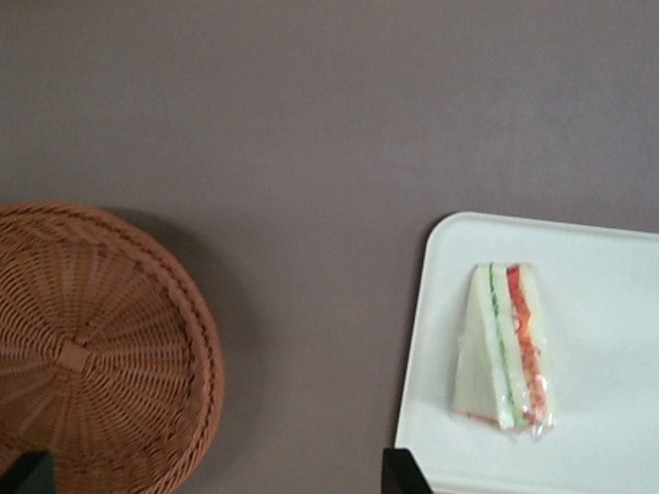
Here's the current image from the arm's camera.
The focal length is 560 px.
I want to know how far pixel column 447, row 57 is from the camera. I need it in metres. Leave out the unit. 0.484
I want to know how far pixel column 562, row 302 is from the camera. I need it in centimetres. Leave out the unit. 51.2
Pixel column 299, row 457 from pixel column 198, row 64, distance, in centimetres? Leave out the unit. 37.7
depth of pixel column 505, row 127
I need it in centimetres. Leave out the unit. 49.2
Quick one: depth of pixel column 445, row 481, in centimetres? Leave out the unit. 53.6
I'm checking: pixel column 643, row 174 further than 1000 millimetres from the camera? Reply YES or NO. NO
